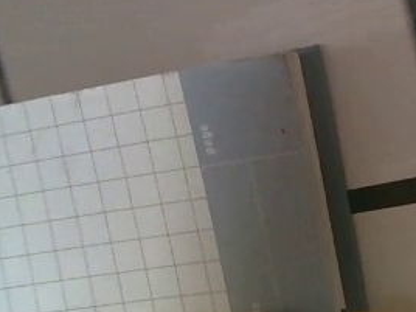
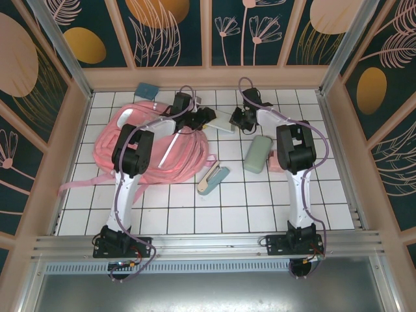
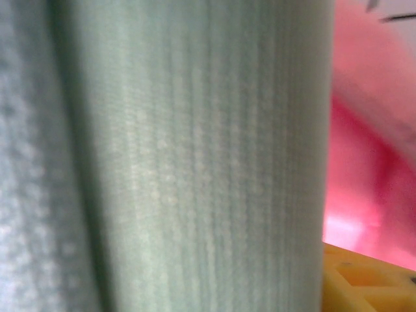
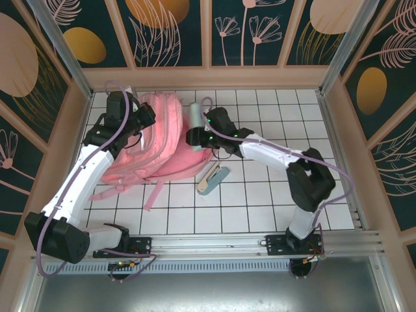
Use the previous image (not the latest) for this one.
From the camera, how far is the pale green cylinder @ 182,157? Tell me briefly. Roughly 54 mm.
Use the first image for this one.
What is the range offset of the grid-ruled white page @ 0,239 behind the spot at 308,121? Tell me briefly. I'd say 33 mm.
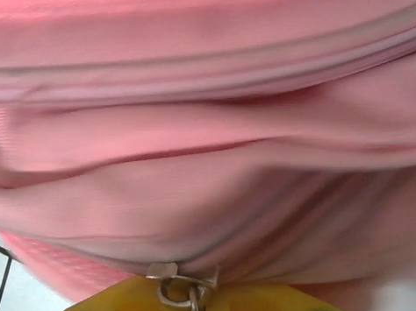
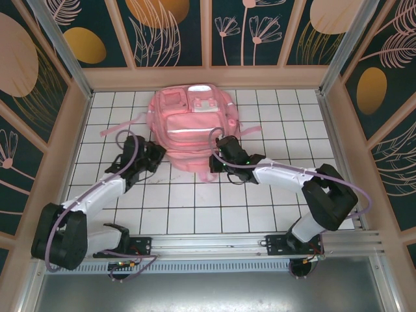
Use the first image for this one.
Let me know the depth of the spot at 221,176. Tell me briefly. I'd estimate 105 mm.
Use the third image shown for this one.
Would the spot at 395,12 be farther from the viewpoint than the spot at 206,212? yes
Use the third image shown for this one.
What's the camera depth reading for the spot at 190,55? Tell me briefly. Depth: 52 mm.
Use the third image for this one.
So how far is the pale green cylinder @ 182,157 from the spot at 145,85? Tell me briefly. Looks like 16 mm.
